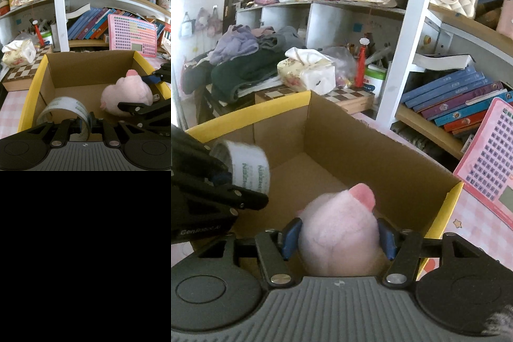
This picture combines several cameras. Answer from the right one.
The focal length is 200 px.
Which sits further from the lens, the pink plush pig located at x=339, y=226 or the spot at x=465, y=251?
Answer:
the pink plush pig located at x=339, y=226
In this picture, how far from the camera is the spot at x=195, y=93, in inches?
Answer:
19.7 in
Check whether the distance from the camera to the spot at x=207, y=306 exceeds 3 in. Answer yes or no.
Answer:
no
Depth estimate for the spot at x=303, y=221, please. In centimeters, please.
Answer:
12.3 cm
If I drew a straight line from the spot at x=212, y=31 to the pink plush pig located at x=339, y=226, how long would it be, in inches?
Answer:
102.0 in
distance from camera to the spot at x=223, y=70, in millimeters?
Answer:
437 mm
